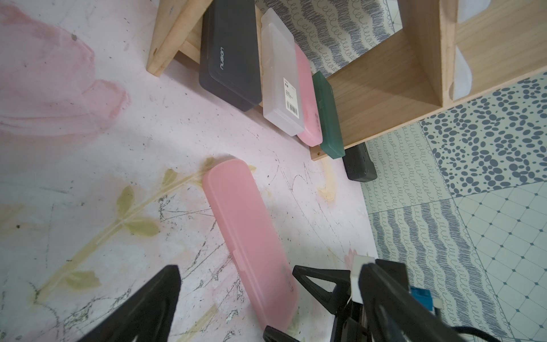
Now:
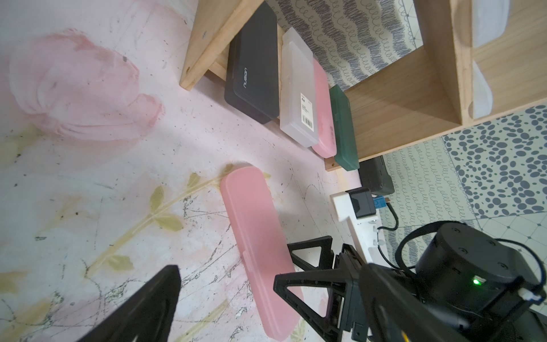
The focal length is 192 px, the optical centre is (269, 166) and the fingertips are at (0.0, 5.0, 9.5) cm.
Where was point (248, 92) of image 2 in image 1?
[226, 74]
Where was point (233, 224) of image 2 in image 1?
[220, 222]
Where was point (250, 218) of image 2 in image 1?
[238, 214]
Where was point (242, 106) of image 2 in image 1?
[220, 90]
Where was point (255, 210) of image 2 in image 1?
[243, 205]
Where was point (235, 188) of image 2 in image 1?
[219, 183]
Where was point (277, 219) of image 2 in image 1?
[266, 213]
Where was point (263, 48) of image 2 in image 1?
[241, 28]
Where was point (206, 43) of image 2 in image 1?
[174, 18]
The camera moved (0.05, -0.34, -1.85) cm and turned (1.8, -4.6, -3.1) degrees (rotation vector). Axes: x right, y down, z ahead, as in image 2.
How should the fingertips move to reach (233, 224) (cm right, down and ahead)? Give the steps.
Match in image 1: (220, 222)
Lens distortion: small
Corrected for the turn = (220, 222) rotated by (-1.8, 4.6, 3.1) degrees = (233, 225)
Shift in y = 225 - 224 = 1 px, too small to triangulate
Depth: about 25.2 cm
Right of the camera: about -4.8 cm
Down from the camera: about 7.2 cm
From the fingertips = (right, down, depth) - fingertips = (-4.8, 7.2, 25.2) - (0.0, 5.0, 9.5) = (-4.8, 2.2, 15.7) cm
Would the fingertips close on that exact spot? no
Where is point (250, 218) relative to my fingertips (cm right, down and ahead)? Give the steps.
Match in image 1: (238, 214)
Lens distortion: small
Corrected for the turn = (238, 214) rotated by (-1.8, 4.6, 3.1) degrees = (251, 219)
Shift in x = 251 - 250 = 1 px, too small to triangulate
Depth: about 26.1 cm
Right of the camera: about -2.6 cm
Down from the camera: about 6.6 cm
From the fingertips = (right, down, depth) - fingertips = (-2.6, 6.6, 26.1) - (0.0, 5.0, 9.5) = (-2.6, 1.6, 16.6) cm
Would the fingertips close on that exact spot? no
